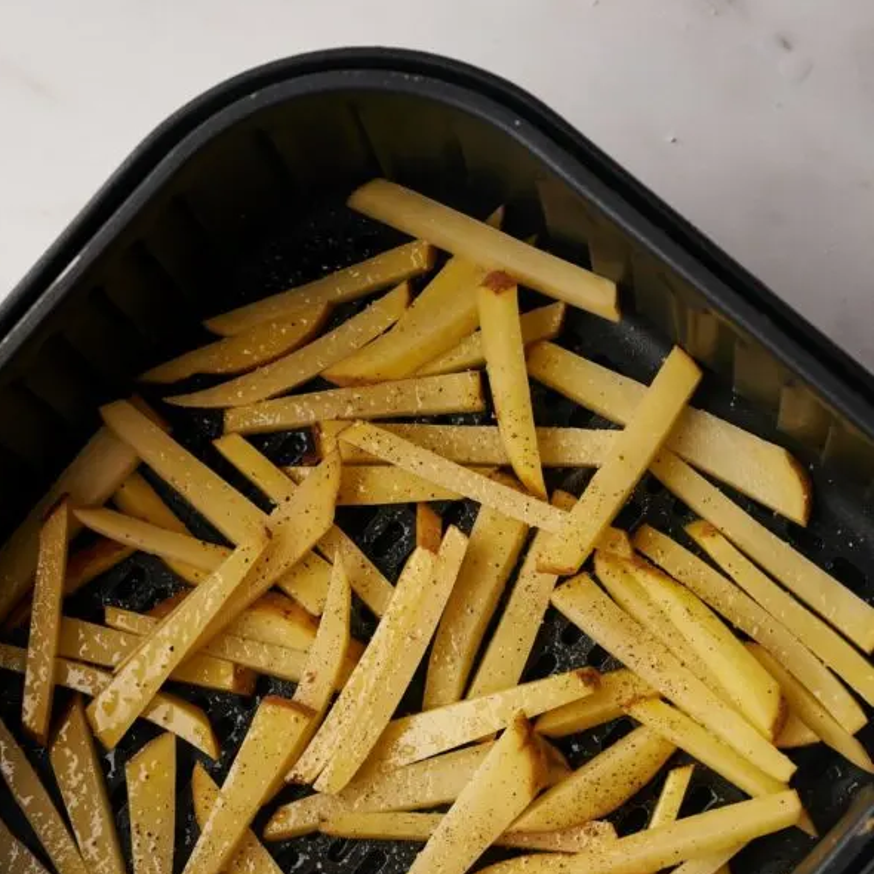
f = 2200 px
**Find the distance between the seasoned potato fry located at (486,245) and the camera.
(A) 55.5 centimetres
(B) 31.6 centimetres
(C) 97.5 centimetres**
(A)

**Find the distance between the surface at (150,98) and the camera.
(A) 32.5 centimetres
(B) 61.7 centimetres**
(B)

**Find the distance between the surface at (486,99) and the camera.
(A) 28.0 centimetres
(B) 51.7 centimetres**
(B)

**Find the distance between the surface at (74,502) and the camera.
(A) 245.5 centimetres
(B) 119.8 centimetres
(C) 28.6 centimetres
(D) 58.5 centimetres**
(D)

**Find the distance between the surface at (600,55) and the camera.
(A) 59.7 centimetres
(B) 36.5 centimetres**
(A)

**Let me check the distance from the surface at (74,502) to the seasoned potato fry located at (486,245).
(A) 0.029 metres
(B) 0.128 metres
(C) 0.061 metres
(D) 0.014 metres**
(B)

